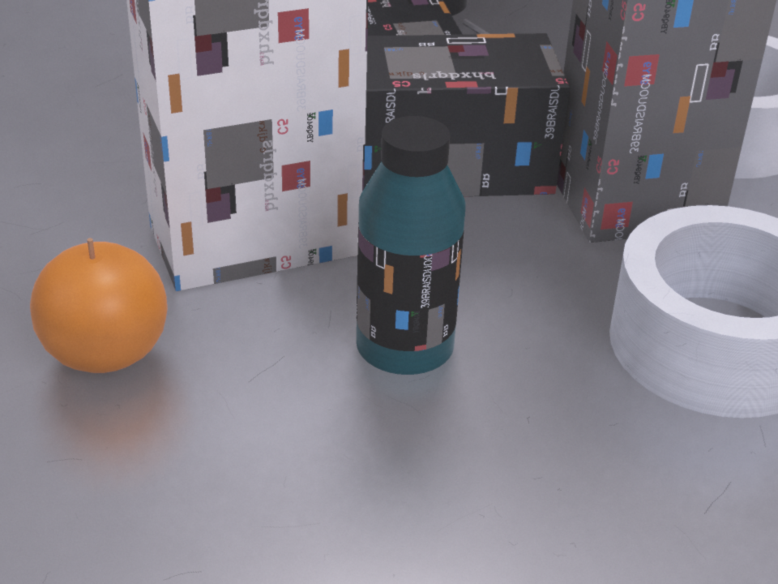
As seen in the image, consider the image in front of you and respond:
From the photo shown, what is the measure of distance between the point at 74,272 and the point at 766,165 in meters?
0.415

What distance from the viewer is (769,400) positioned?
582 mm

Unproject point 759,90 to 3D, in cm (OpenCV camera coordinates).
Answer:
(23.7, -12.9, 80.3)

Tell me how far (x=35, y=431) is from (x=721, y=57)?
1.251 feet

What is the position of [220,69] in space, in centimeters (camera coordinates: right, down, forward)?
(-7.8, -10.3, 58.0)

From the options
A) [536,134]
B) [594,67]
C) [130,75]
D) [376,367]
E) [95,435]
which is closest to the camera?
[95,435]

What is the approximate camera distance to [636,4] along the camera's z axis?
1.991 ft

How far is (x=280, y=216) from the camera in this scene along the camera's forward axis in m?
0.643

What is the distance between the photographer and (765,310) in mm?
645

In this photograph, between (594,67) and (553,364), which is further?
(594,67)

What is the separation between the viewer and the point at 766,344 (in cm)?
55.9

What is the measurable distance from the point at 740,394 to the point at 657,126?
6.11 inches

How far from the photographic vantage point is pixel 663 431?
1.895 ft

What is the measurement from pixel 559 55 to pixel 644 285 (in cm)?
32.6

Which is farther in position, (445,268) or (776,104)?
(776,104)

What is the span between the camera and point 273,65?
1.933 ft

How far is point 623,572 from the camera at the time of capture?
1.680 feet
